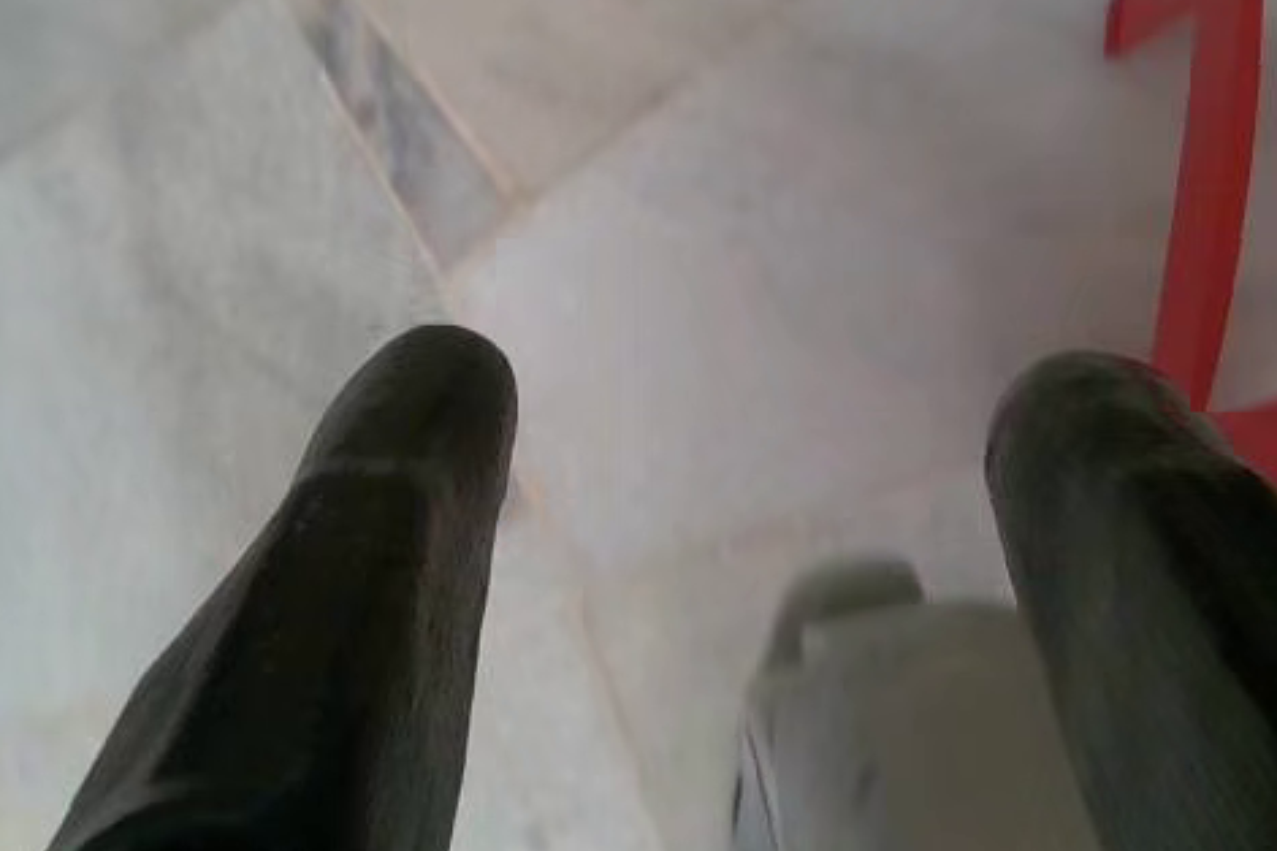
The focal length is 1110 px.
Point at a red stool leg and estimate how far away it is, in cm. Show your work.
Pixel: (1207, 218)
Edge pixels: (1178, 184), (1245, 193)
Size in the image = sqrt((1245 - 1178)**2 + (193 - 184)**2) = 68 px
Physical size ~ 2.7 cm
Distance from the camera = focal length * physical size / size in the image = 1110 * 2.7 / 68 = 44.1 cm
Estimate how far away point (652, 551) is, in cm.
55.1
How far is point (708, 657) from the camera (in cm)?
54.1
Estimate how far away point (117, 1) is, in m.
0.621
